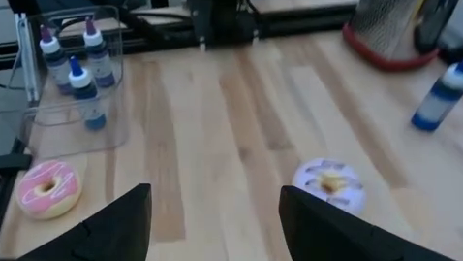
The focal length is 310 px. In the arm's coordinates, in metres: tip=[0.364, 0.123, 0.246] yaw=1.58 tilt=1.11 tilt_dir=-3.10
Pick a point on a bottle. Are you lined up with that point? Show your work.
Bottle: at (450, 85)
Spot straight below the gripper: below the image
Gap right in the image ≈ 0.318 m
Gap up in the image ≈ 0.267 m
Image right, in the arm's axes = (cos(yaw), sin(yaw)) = (cos(1.58), sin(1.58)) = (-0.009, 1.000)
Image up, in the arm's axes = (-sin(yaw), cos(yaw)) = (-1.000, -0.009)
Move = gap right × image right + gap up × image up = 0.318 × (-0.009, 1.000) + 0.267 × (-1.000, -0.009) = (-0.270, 0.316) m
Target = tip + move = (0.364, 0.123) + (-0.270, 0.316) = (0.094, 0.439) m
Length of the move = √((-0.270)² + 0.316²) = 0.416 m
Lined up (within 0.02 m)? 0.416 ≥ 0.02, so no
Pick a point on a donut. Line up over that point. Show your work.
Donut: at (49, 184)
Spot straight below the gripper: below the image
Gap right in the image ≈ -0.205 m
Gap up in the image ≈ 0.180 m
Image right, in the arm's axes = (cos(yaw), sin(yaw)) = (cos(1.58), sin(1.58)) = (-0.009, 1.000)
Image up, in the arm's axes = (-sin(yaw), cos(yaw)) = (-1.000, -0.009)
Move = gap right × image right + gap up × image up = -0.205 × (-0.009, 1.000) + 0.180 × (-1.000, -0.009) = (-0.178, -0.207) m
Target = tip + move = (0.364, 0.123) + (-0.178, -0.207) = (0.186, -0.084) m
Length of the move = √((-0.178)² + (-0.207)²) = 0.273 m
Lined up already (within 0.02 m)? 0.273 ≥ 0.02, so no
